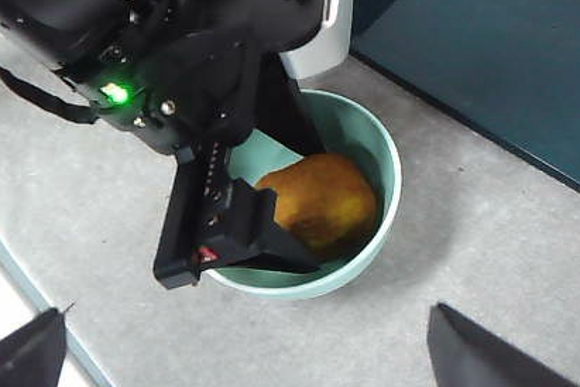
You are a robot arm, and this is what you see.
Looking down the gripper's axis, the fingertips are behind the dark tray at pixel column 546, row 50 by 0.278 m.
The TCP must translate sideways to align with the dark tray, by 0.178 m right.
